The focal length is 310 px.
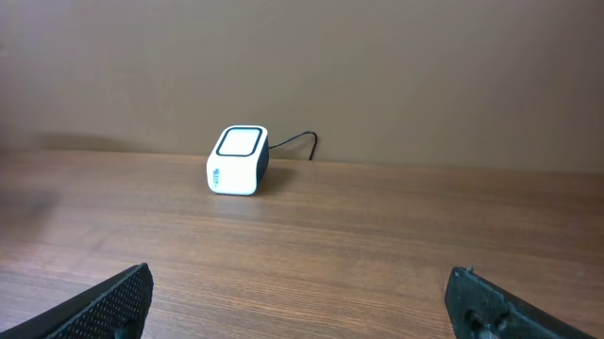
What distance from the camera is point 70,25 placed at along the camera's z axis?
25.20 inches

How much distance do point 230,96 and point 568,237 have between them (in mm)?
591

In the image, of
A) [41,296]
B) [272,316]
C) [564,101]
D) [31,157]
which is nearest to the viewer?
[272,316]

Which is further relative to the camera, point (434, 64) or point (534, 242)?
point (434, 64)

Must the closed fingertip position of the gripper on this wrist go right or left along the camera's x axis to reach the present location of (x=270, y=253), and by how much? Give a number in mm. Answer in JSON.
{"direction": "left", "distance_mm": 36}

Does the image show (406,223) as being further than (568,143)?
No

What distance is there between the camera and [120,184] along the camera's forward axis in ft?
1.926

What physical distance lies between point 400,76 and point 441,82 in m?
0.069

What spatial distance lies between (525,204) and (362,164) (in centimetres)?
27.2

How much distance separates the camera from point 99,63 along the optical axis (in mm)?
664

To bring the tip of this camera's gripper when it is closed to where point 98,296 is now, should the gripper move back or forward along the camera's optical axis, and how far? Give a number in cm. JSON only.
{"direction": "back", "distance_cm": 2.4}

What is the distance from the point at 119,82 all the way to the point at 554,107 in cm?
84.8

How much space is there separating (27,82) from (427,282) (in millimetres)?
945

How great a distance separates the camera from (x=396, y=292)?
32.2cm

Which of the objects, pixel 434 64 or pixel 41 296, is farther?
pixel 434 64

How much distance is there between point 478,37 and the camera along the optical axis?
0.489 metres

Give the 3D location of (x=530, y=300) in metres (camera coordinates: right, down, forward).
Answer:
(0.232, 0.133, 0.303)

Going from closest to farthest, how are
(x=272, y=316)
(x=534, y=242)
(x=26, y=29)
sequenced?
(x=272, y=316) < (x=534, y=242) < (x=26, y=29)

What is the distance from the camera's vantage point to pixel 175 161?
675 millimetres

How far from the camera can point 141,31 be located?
0.611 meters

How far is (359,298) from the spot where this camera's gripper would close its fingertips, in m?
0.251

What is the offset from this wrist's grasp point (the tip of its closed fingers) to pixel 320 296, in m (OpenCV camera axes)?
(0.022, 0.100, 0.226)

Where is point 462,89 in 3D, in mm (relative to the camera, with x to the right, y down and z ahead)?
(284, -136, 528)

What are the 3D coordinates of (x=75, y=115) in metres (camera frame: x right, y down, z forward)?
(-0.544, -0.130, 0.739)

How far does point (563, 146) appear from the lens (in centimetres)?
53.2

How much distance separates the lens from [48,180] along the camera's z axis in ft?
2.026

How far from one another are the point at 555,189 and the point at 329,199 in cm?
36.7
